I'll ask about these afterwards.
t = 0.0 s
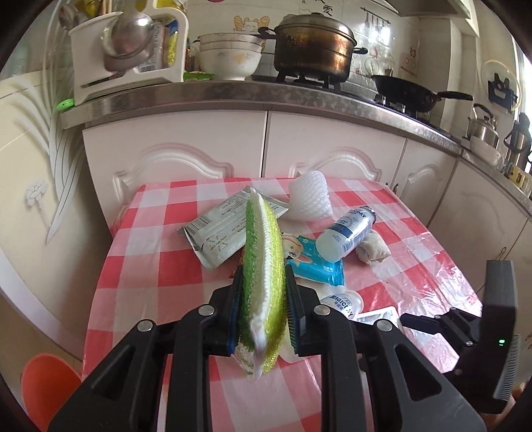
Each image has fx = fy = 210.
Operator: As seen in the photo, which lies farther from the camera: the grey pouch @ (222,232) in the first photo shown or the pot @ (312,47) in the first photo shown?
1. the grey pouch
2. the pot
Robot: 2
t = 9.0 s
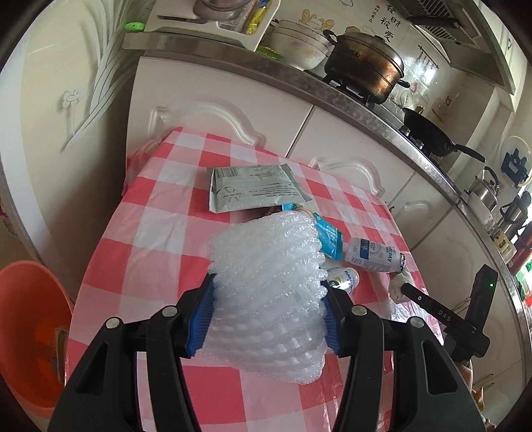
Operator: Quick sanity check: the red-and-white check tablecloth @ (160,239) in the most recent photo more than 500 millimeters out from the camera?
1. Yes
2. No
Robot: 2
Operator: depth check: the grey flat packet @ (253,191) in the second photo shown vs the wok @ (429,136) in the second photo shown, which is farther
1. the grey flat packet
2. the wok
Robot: 2
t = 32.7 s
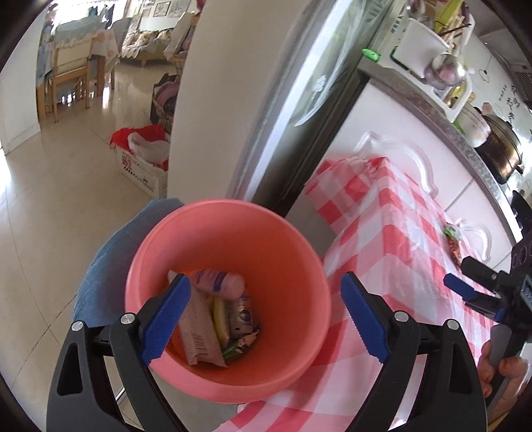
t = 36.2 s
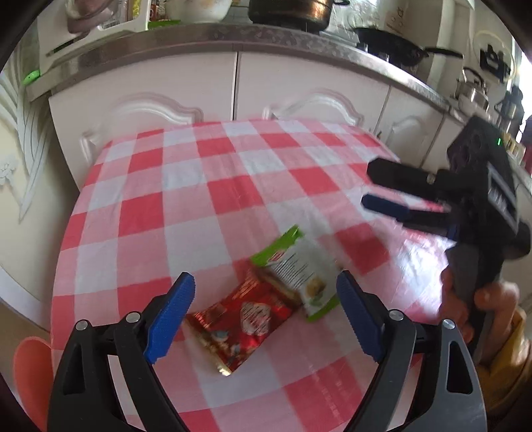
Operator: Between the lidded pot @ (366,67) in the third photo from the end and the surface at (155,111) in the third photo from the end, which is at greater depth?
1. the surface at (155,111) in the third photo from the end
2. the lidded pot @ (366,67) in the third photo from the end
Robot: 2
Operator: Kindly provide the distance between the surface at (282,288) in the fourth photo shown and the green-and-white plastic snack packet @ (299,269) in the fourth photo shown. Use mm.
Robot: 21 millimeters
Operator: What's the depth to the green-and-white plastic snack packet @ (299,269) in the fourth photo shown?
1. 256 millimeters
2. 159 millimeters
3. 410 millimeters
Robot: 2
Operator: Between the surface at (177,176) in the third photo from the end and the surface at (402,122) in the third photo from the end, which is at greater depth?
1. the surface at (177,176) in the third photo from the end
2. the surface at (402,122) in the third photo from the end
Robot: 2
